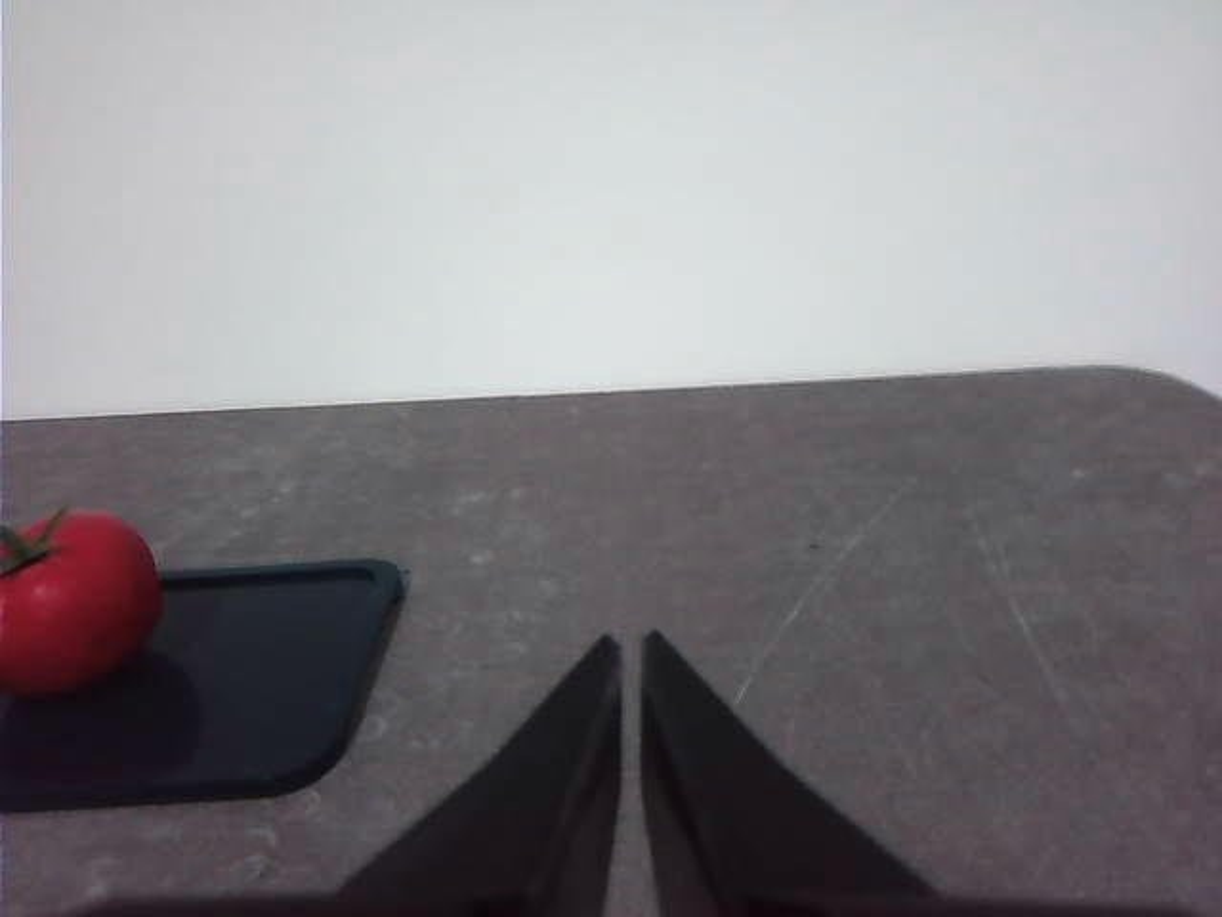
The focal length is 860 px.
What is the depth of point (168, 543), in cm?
50.9
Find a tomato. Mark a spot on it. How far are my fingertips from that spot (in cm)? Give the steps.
Where the fingertips would meet: at (633, 662), depth ≈ 12.3 cm
Tomato: at (79, 587), depth ≈ 35.4 cm
Ahead = object depth - fingertip depth = 35.4 - 12.3 = 23.1 cm
Right of the fingertips ≈ -22.5 cm
Down from the fingertips ≈ 2.4 cm
Distance = √(ahead² + right² + down²) = √(23.1² + (-22.5)² + 2.4²) = 32.3 cm
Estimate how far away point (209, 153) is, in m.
0.65
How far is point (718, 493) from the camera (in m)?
0.55
